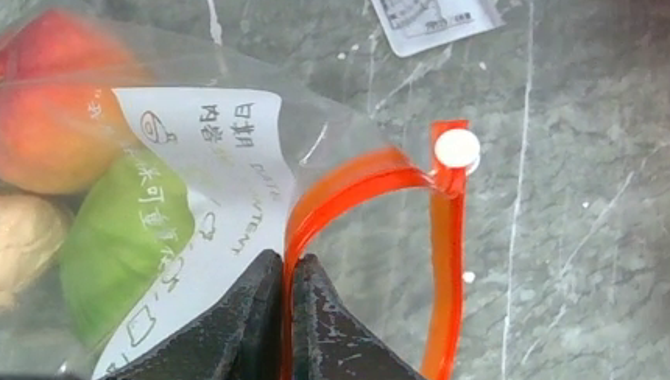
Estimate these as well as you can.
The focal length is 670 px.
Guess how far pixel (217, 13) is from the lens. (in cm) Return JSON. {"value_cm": 36.4}
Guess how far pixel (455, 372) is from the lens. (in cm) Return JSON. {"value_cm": 37.0}
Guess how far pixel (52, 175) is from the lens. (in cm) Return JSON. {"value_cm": 26.3}
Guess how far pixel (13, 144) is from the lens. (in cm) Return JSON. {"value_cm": 25.7}
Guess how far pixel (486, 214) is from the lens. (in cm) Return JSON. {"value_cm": 39.8}
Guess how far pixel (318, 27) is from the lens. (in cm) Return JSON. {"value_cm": 38.3}
